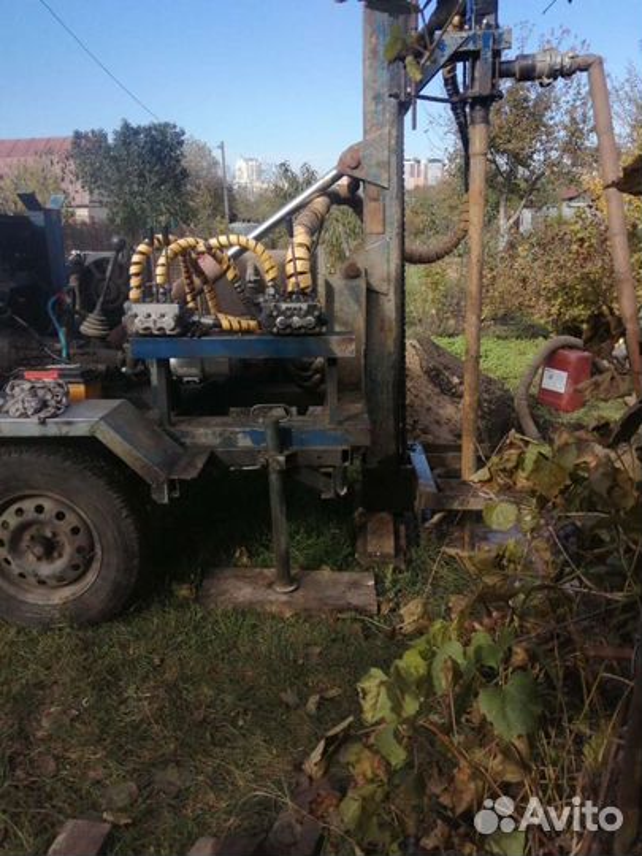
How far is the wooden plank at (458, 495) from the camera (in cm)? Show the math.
Edge pixels: (417, 495), (490, 497)
Real span: about 34.8 cm
Apparent span = sqrt((490 - 417)^2 + (497 - 495)^2) = 73 px
Focal length: about 730 px
Distance = focal length * real span / apparent span = 730 * 34.8 / 73 = 348.0 cm
